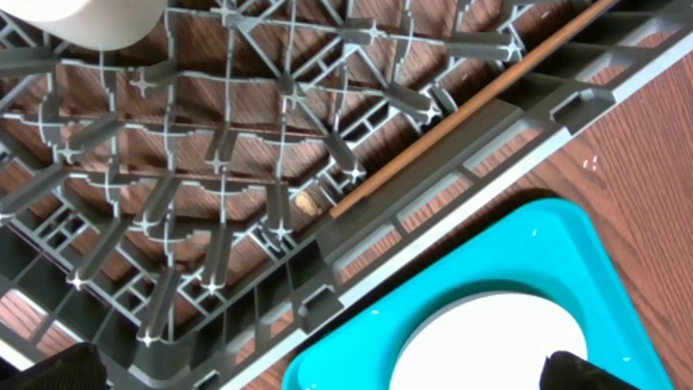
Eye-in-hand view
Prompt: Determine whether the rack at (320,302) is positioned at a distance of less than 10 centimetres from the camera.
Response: No.

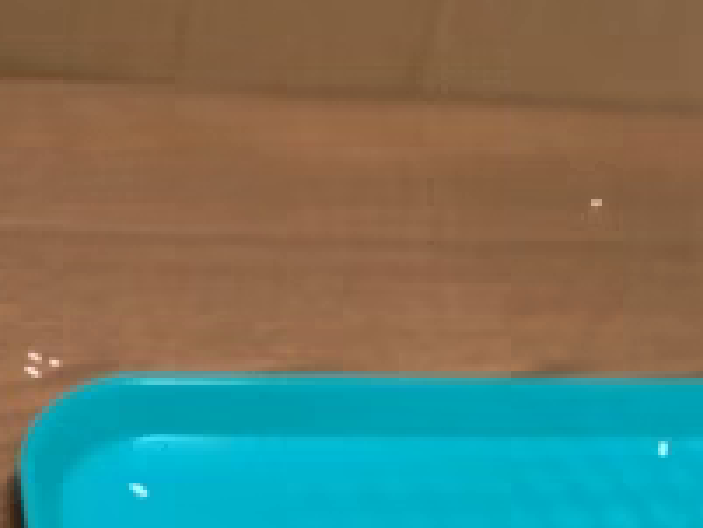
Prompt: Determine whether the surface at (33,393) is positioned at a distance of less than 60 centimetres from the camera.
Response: Yes.

